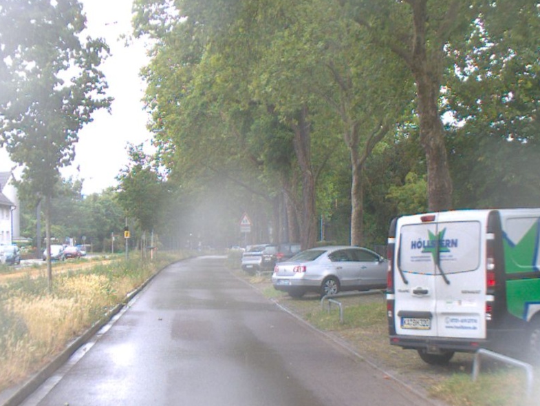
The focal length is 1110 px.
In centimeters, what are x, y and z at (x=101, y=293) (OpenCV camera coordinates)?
(-368, 189, 2406)

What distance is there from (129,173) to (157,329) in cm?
4519

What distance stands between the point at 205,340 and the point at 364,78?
1556 centimetres

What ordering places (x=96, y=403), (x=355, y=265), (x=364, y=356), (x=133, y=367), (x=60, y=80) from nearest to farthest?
(x=96, y=403) < (x=133, y=367) < (x=364, y=356) < (x=60, y=80) < (x=355, y=265)

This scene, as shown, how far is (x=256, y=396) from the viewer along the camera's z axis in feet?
37.5

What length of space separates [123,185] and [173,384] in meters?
53.0

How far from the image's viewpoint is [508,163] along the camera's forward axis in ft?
107

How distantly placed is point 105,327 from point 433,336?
841 centimetres

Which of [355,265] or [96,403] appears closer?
[96,403]

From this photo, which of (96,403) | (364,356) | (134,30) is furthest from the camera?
(134,30)

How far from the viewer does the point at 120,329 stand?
19.8 meters

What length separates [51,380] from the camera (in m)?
12.5

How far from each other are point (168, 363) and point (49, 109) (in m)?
7.86

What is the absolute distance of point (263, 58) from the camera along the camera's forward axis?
96.7ft

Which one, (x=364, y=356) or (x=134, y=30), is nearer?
(x=364, y=356)

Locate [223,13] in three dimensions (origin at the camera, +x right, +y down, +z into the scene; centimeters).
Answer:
(-102, -396, 2459)

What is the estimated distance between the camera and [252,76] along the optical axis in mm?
34377

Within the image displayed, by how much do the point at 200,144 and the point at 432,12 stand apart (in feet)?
116

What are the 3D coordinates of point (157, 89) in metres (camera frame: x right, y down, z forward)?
(-6.24, -5.98, 61.83)

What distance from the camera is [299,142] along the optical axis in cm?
4945

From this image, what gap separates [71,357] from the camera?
1502cm

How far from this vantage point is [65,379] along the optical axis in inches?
493

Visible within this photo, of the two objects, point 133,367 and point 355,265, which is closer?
point 133,367
